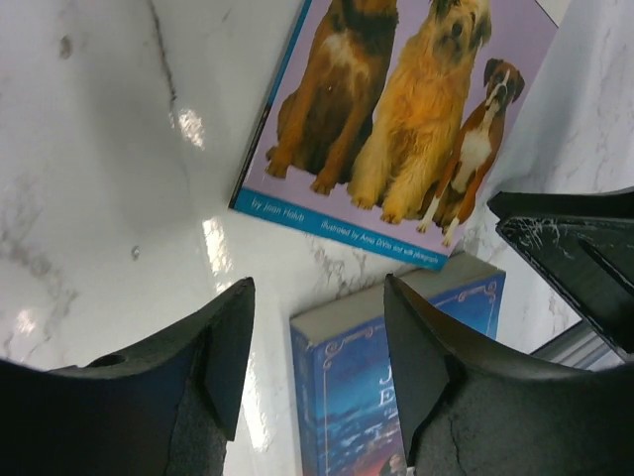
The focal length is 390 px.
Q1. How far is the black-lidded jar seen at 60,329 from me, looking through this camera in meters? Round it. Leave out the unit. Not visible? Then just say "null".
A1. null

